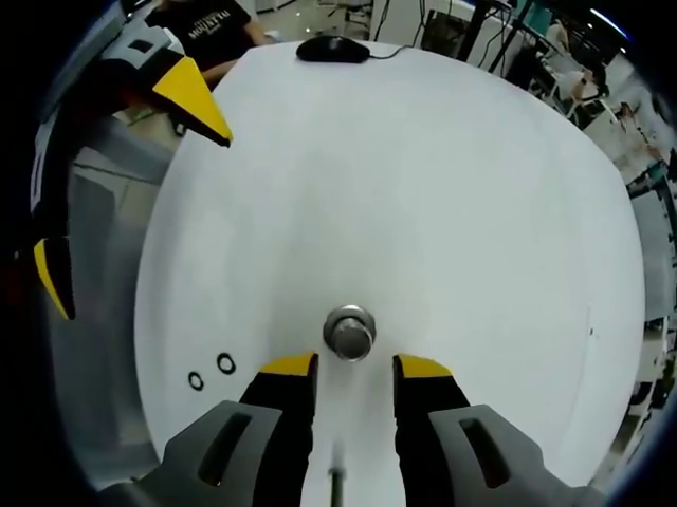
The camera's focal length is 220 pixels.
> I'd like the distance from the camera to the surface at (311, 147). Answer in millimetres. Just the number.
196
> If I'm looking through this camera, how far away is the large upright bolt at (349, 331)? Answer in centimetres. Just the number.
10.0
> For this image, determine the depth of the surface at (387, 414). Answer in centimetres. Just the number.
14.7
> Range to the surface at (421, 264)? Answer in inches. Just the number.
6.8
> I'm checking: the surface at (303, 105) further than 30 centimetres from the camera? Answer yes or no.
no
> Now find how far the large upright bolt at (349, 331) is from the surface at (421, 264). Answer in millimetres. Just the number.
99
